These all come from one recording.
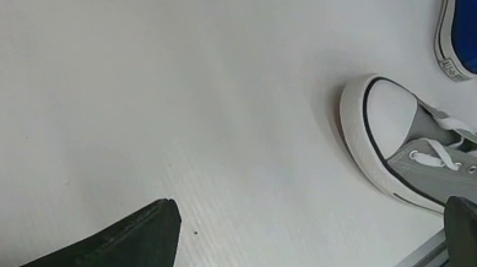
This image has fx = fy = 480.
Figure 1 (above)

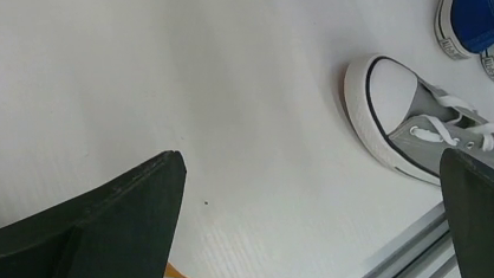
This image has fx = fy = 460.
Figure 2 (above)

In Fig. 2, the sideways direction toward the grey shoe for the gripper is right.
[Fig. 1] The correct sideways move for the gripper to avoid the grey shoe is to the left.
